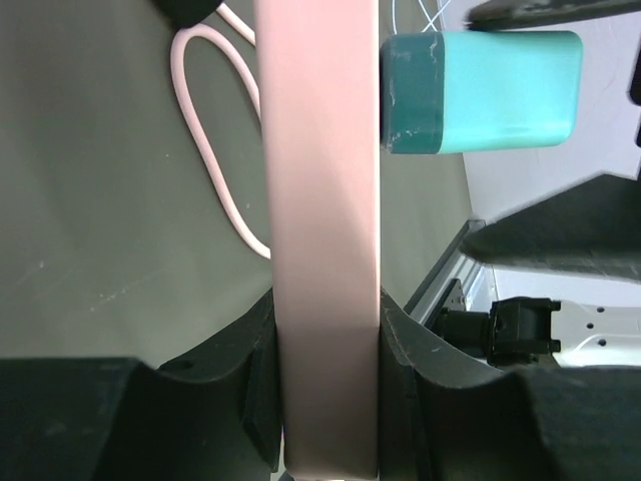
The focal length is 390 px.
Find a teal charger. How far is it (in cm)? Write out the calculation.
Location: (462, 90)
Opposite edges: (381, 93), (578, 93)
Size in pixels = 578 - 381 = 197 px
Physical size: about 4.4 cm
Depth = focal length * physical size / size in pixels = 390 * 4.4 / 197 = 8.7 cm
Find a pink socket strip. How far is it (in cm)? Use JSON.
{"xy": [316, 45], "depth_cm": 8.2}
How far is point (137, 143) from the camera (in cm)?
20.9
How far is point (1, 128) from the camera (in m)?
0.162
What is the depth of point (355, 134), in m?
0.086
